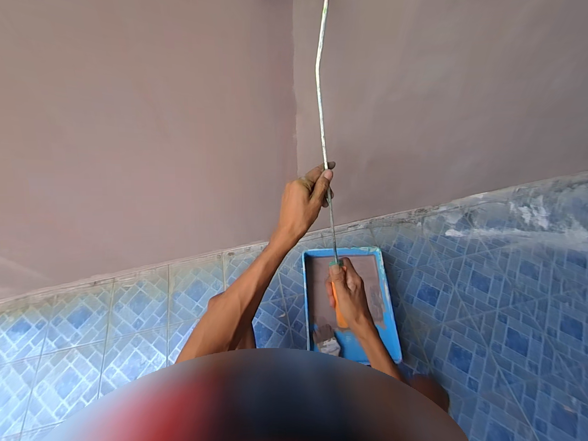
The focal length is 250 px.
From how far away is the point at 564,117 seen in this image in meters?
0.694

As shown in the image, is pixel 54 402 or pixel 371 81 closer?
pixel 371 81

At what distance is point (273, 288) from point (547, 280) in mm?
1008

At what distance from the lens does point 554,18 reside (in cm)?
47.7

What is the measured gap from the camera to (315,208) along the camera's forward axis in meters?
0.398

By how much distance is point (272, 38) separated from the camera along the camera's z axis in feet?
1.347

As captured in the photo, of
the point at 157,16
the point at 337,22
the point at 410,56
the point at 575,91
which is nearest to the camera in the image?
the point at 157,16

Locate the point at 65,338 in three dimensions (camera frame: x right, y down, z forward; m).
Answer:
(-0.779, 0.404, 0.860)

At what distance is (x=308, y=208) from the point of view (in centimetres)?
39.2

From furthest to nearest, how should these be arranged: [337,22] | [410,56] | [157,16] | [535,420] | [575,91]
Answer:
[535,420] > [575,91] > [410,56] > [337,22] > [157,16]

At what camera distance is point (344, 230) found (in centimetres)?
102.6

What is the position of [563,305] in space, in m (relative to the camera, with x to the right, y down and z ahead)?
(0.947, 0.301, 0.884)

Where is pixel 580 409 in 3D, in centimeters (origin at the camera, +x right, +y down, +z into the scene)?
(85.4, 56.3, 74.9)

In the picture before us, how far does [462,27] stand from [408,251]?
711 millimetres

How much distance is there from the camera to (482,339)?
0.833 metres

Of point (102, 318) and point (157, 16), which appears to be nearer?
point (157, 16)

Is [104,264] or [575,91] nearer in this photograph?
[575,91]

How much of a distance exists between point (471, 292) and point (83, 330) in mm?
1370

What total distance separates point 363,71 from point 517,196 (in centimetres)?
106.0

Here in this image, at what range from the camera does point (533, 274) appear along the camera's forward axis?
944 millimetres

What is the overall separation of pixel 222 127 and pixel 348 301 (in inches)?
16.59

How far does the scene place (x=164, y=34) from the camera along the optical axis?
1.248 ft

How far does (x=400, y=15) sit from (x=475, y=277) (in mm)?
903
